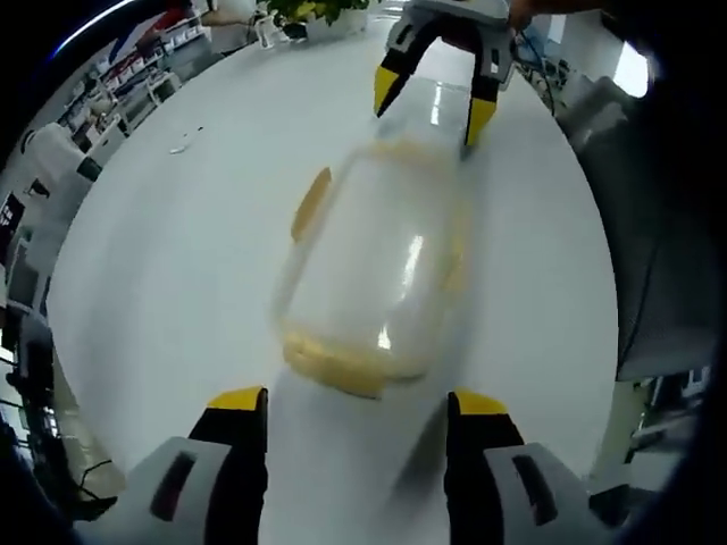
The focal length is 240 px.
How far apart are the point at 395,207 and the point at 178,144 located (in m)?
0.40

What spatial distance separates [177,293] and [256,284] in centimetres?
8.8

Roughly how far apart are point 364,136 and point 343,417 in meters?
0.25

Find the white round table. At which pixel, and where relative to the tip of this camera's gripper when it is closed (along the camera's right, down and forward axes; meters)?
(182, 261), offset (-0.167, -0.068, 0.058)

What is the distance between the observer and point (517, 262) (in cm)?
15.8

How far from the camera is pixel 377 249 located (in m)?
0.17

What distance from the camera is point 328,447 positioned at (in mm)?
125

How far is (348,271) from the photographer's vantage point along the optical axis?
165 millimetres

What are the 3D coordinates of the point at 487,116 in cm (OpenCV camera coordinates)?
(10.2, -13.1, 13.8)

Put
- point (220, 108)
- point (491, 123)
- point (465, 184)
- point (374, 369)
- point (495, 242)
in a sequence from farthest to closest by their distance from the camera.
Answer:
point (220, 108)
point (491, 123)
point (465, 184)
point (495, 242)
point (374, 369)

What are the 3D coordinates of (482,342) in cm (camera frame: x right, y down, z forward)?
(8.0, 4.1, 14.1)

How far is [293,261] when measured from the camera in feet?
0.56

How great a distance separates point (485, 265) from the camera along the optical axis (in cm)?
16.0

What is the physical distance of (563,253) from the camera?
0.16 metres

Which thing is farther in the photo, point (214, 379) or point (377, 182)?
point (377, 182)

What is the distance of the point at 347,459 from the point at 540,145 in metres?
0.39

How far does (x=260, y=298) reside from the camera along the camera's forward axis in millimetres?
163

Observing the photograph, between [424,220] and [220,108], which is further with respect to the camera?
[220,108]
